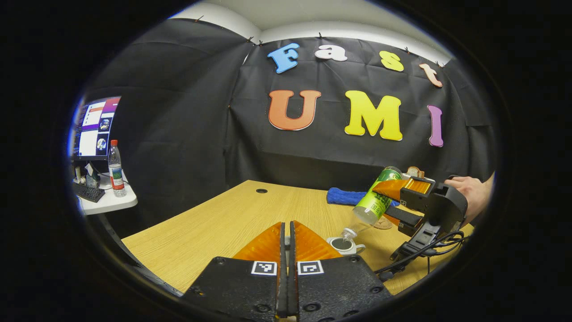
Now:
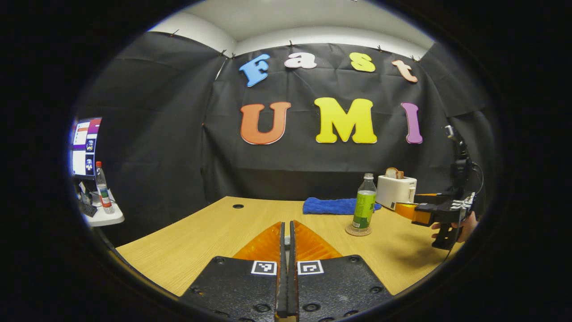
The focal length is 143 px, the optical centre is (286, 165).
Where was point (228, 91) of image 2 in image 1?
[256, 75]
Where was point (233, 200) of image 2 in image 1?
[255, 184]
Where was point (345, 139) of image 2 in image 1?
[372, 133]
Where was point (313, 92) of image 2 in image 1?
[343, 84]
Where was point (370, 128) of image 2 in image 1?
[397, 125]
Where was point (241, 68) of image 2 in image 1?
[269, 54]
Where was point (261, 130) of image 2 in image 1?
[289, 116]
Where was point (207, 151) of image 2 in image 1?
[231, 134]
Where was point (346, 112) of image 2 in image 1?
[375, 107]
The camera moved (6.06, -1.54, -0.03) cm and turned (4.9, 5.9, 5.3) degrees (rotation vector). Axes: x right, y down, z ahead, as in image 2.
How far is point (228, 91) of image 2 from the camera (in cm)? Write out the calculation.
Same point in image 1: (256, 75)
Lens distortion: too large to triangulate
Estimated depth ≈ 85.1 cm
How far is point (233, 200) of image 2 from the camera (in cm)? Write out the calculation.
Same point in image 1: (255, 184)
Lens distortion: too large to triangulate
Estimated depth ≈ 71.0 cm
